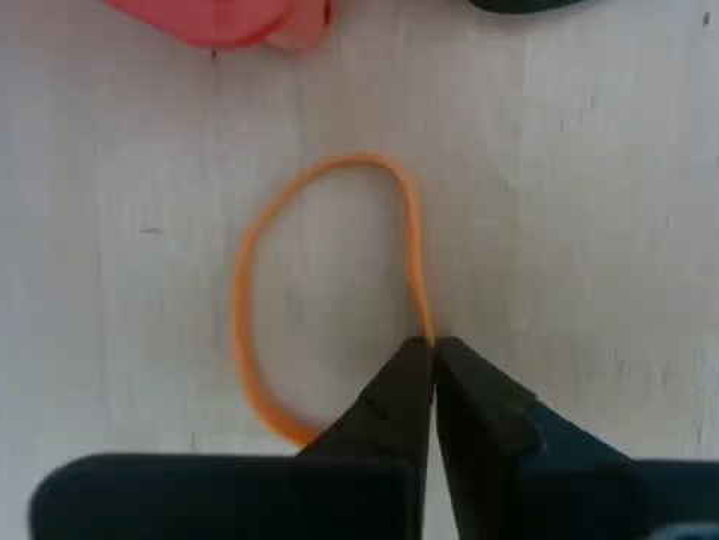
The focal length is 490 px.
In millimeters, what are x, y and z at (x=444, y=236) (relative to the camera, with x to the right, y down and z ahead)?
(17, -7, 97)

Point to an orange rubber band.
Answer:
(327, 285)

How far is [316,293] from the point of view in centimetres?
10.2

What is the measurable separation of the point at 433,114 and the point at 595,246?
41 millimetres

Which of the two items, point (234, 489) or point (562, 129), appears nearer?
point (234, 489)

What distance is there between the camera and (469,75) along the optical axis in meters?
0.09

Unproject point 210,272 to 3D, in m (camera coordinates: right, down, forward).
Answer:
(-0.031, 0.001, 0.103)

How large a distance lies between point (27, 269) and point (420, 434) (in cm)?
9.4

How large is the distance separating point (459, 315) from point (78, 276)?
0.268 feet

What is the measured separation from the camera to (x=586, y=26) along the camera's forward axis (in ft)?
0.29

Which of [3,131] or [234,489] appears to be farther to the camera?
[3,131]

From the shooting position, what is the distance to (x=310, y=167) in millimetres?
98

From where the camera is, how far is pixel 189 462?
0.04 m

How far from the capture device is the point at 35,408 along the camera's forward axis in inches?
4.43

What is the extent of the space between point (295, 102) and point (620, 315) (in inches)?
3.07

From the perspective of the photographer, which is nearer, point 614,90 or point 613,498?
point 613,498

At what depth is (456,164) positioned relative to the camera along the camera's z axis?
9.5 cm

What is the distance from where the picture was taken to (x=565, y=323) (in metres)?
0.10
